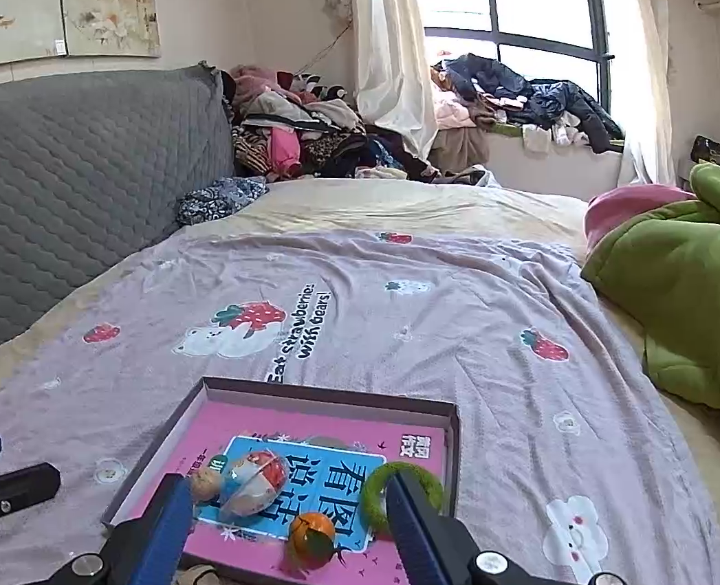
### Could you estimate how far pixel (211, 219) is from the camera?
1.27 meters

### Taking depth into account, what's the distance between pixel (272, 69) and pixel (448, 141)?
1.11 meters

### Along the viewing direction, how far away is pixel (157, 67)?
1.51 meters

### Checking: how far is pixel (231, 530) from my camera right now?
0.31 meters

